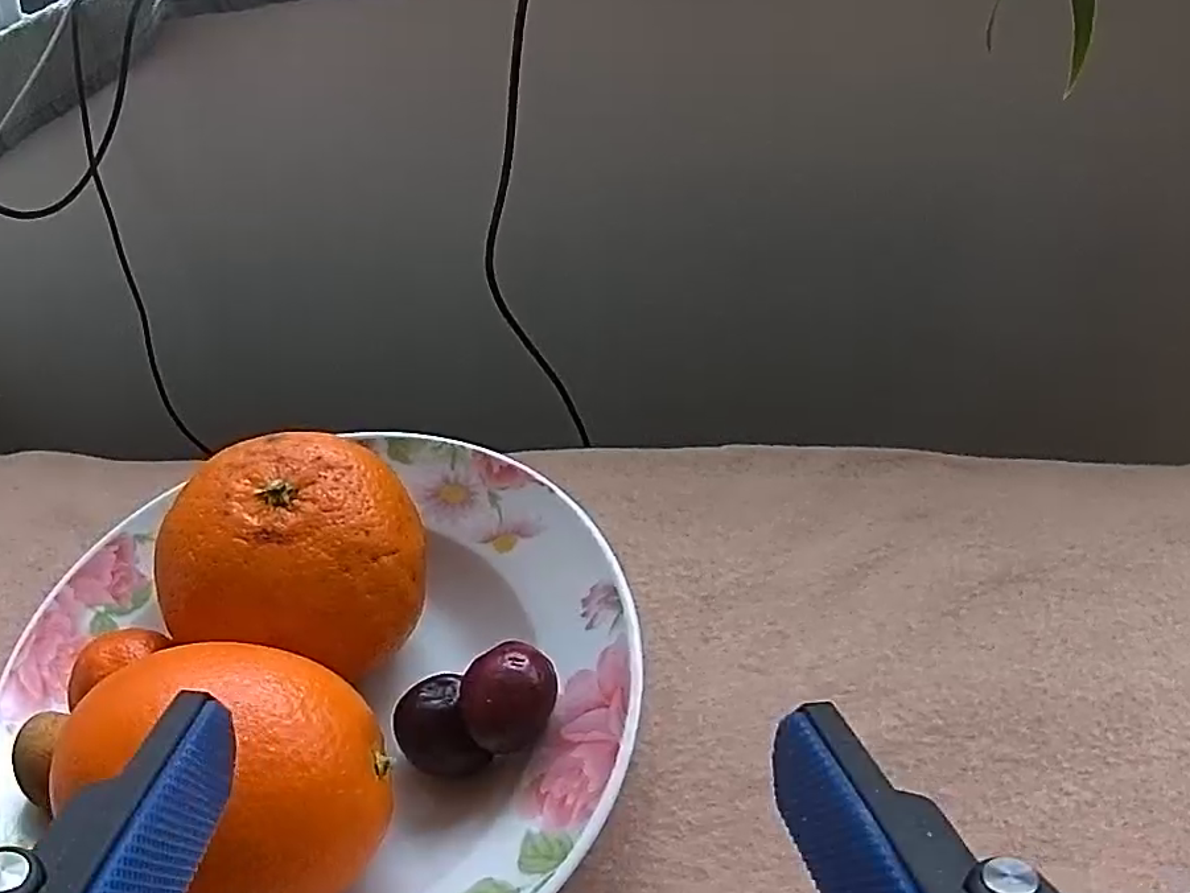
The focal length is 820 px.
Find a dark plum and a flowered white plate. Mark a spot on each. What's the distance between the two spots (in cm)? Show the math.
Dark plum: pixel (437, 745), depth ≈ 17.8 cm
Flowered white plate: pixel (518, 567), depth ≈ 21.4 cm
Gap in the image plane ≈ 4.2 cm
Depth gap = 21.4 − 17.8 = 3.6 cm
Straight-line distance = √(gap in the image plane² + depth gap²) = √(4.2² + 3.6²) = 5.5 cm
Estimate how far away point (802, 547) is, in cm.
22.9
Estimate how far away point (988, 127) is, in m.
0.286
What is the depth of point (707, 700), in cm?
19.8
